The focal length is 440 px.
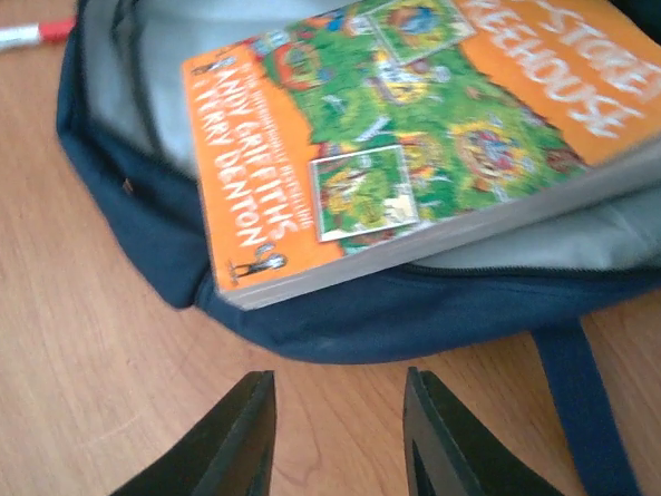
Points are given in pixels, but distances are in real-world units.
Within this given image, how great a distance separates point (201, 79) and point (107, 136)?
55mm

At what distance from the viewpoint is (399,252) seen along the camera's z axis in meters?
0.17

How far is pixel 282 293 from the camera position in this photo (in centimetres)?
17.7

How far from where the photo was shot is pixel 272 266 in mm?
169

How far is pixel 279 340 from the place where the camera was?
18.4cm

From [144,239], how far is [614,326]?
0.789 ft

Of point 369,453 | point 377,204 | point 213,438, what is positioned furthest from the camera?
point 369,453

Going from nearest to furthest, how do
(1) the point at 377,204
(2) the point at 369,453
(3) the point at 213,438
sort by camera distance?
(3) the point at 213,438 → (1) the point at 377,204 → (2) the point at 369,453

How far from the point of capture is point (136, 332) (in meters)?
0.23

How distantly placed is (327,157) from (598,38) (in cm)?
13.3

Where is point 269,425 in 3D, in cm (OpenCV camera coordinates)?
(-1.2, 3.6, 8.8)

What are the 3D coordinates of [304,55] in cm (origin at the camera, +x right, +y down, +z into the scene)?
(-1.2, -9.3, 20.9)

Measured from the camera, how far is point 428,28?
0.20m

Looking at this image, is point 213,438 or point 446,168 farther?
point 446,168

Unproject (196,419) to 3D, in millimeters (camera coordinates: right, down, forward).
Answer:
(-67, 86, 219)

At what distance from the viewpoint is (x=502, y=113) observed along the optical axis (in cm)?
18.1

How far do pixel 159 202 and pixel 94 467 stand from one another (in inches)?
5.25

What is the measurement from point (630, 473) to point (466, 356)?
0.09m

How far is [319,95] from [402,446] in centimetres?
17.2

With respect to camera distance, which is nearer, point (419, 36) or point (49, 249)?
point (419, 36)

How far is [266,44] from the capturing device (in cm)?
21.6

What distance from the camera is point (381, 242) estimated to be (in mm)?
167

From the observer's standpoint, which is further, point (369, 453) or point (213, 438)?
point (369, 453)
